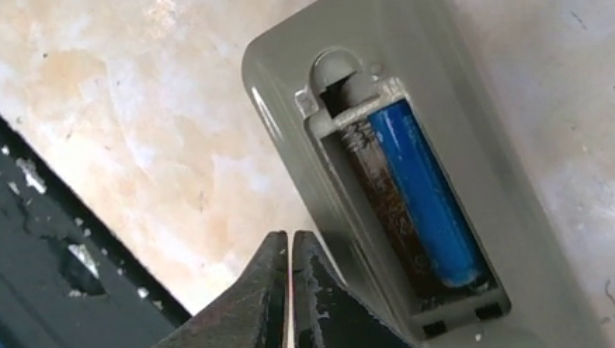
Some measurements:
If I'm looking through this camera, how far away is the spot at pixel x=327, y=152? Approximately 13.5 centimetres
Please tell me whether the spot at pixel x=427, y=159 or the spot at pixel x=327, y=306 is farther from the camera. The spot at pixel x=427, y=159
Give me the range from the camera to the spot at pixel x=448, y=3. Approximately 13.8 centimetres
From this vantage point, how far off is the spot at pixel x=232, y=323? Approximately 9.0 centimetres
